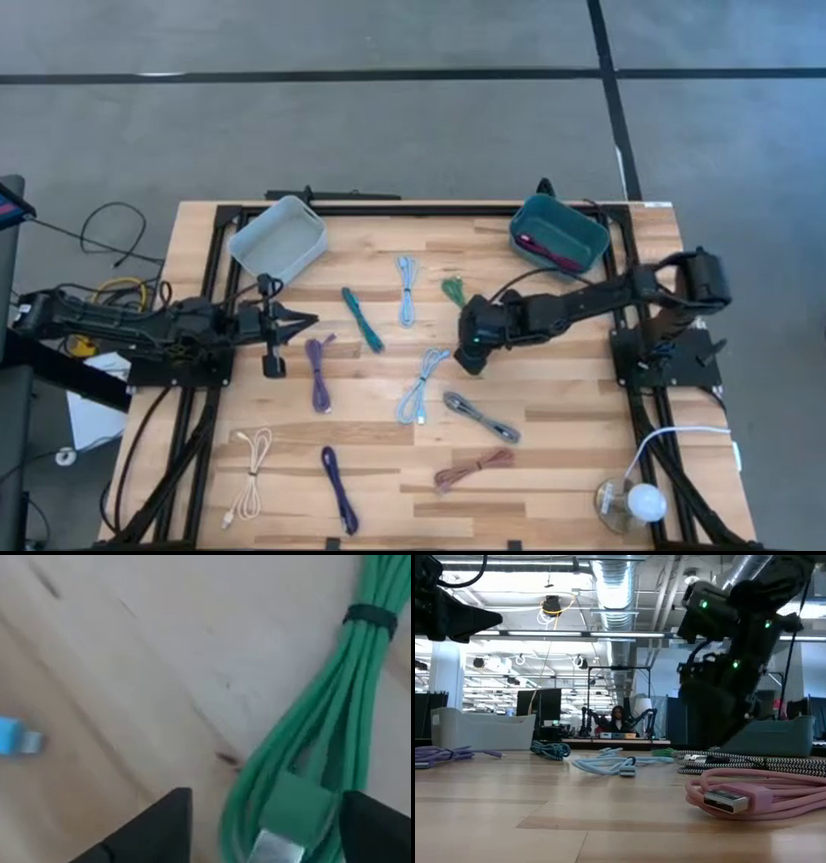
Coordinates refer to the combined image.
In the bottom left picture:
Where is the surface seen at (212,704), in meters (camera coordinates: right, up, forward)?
(0.002, 0.001, 0.128)

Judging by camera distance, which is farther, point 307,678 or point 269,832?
point 307,678

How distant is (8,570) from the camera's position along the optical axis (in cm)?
13.6

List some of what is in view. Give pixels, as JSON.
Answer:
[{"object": "green cable", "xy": [336, 717]}]

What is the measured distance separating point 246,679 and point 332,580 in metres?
0.04

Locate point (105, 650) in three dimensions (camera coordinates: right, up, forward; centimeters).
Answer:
(-2.9, 1.7, 13.2)

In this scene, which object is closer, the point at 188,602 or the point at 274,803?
the point at 274,803

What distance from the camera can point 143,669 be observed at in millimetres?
130

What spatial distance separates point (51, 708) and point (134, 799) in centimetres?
3.5

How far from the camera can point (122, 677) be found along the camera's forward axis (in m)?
0.13

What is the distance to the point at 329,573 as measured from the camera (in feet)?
0.44

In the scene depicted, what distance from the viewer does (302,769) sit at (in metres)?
0.12

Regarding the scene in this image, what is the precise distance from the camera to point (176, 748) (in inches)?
4.98

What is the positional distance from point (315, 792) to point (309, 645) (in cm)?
4.5

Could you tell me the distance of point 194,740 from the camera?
12.7 centimetres

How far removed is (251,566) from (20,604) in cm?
6.9

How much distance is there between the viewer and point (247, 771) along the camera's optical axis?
11.9 centimetres
